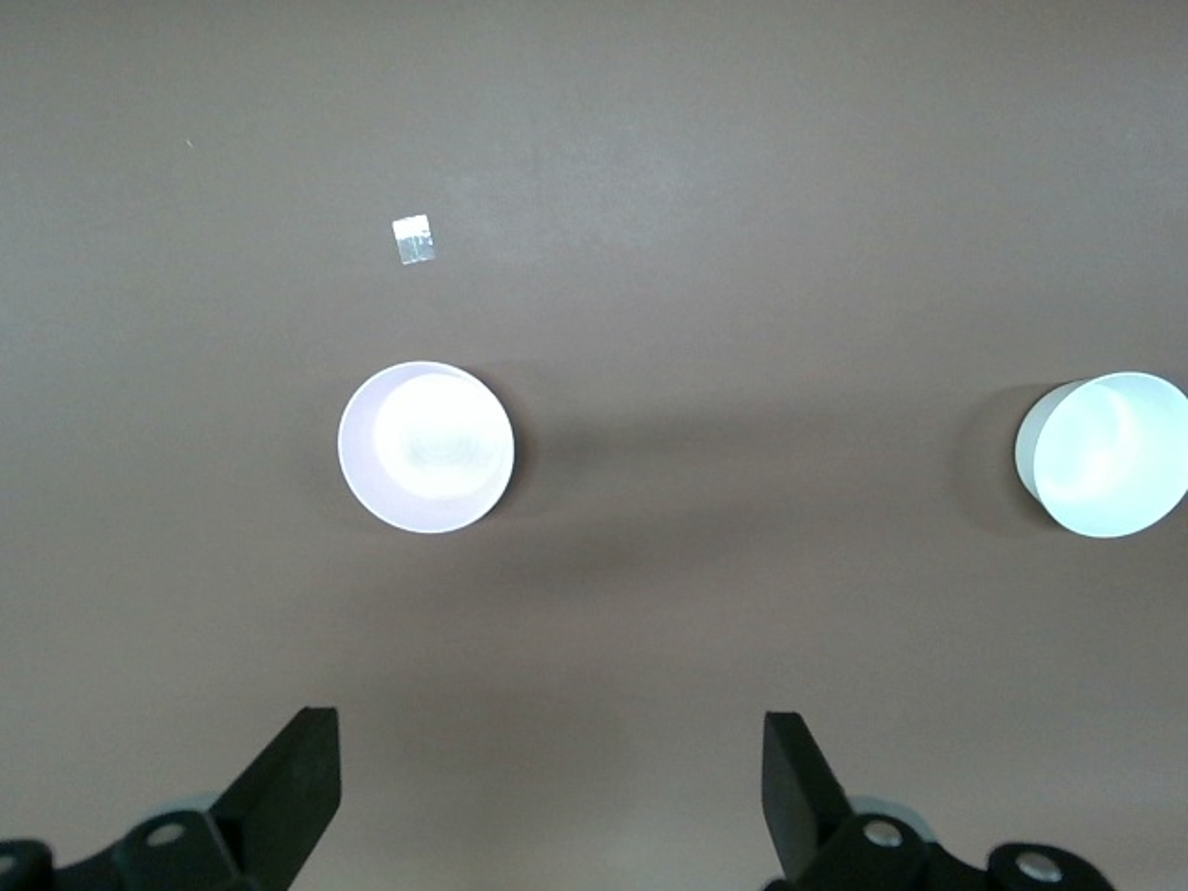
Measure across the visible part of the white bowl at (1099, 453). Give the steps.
True size: about 11.7 cm
Edge pixels: (1100, 377), (1100, 537)
Size in the image = 537 - 377 = 160 px
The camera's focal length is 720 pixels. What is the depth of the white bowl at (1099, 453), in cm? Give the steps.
Distance = focal length * true size / size in the image = 720 * 11.7 / 160 = 52.6 cm
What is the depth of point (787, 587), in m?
0.559
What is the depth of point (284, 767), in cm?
12.5
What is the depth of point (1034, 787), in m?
0.602
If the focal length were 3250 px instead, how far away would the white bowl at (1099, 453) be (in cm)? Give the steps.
Distance = focal length * true size / size in the image = 3250 * 11.7 / 160 = 237.7 cm
